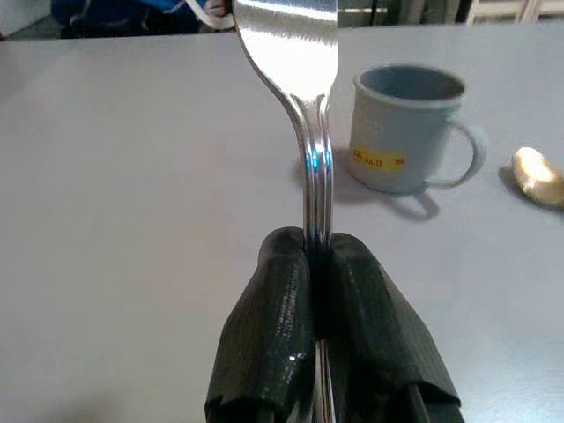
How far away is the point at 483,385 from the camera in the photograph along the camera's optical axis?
0.586 ft

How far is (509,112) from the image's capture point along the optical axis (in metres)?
0.403

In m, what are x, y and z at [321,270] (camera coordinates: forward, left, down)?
(0.089, -0.009, 0.015)

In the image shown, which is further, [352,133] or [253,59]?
[352,133]

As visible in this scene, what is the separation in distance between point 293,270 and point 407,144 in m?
0.212

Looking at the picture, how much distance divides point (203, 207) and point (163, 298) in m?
0.085

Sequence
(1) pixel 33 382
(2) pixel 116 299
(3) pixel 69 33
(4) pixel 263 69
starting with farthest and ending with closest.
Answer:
(3) pixel 69 33 > (2) pixel 116 299 > (1) pixel 33 382 > (4) pixel 263 69

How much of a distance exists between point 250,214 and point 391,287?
20.8 centimetres

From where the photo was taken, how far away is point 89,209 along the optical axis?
0.906 ft

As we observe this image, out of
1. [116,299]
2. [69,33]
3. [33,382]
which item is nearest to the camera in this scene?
[33,382]

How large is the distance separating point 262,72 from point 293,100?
12 millimetres

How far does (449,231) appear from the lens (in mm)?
261

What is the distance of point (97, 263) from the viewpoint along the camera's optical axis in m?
0.236

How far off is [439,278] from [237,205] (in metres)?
0.153

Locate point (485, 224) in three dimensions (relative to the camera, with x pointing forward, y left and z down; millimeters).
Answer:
(266, -149, 10)

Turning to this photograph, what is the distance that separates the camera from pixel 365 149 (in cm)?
27.8

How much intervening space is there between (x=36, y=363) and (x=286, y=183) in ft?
0.665

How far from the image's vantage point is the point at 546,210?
27.8 centimetres

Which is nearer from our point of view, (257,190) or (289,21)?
(289,21)

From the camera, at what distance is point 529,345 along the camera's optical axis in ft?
0.637

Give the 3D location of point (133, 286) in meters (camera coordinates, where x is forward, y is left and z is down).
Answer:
(0.222, 0.094, 0.047)

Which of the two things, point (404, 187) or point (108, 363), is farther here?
point (404, 187)

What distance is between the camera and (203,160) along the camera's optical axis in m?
0.328
